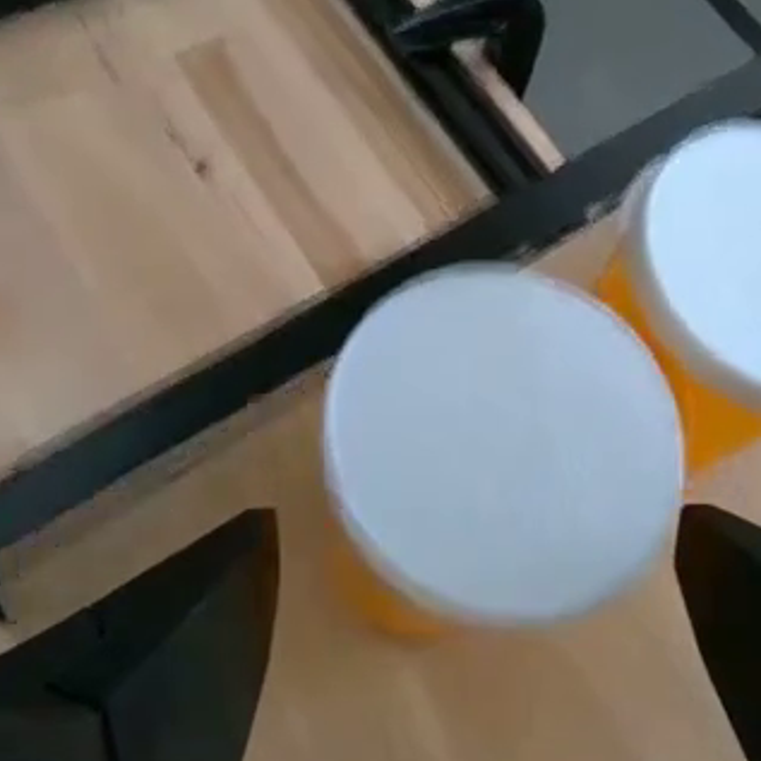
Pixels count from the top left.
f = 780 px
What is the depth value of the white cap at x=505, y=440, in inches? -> 3.5 inches.
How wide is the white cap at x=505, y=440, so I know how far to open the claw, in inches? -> 1.6 inches.
